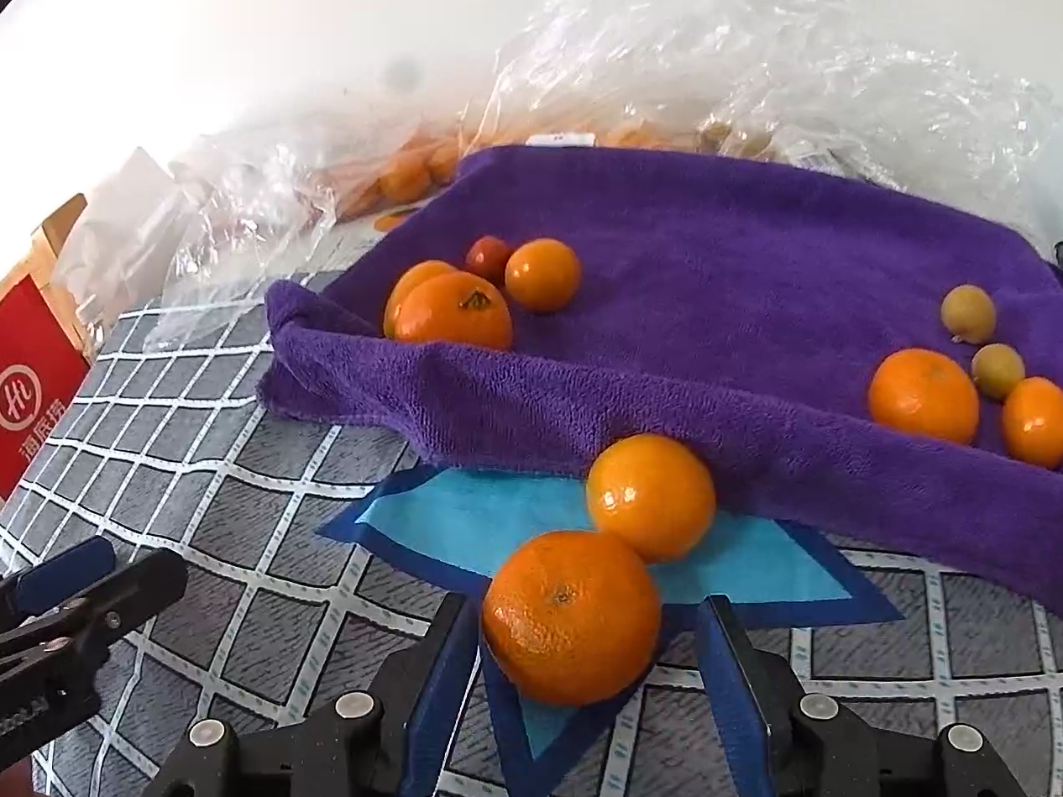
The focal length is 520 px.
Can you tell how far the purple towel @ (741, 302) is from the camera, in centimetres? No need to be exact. 21 cm
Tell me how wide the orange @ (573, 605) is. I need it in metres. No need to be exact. 0.04 m
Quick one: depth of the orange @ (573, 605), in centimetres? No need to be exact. 11 cm
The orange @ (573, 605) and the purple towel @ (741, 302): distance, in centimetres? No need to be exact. 16 cm
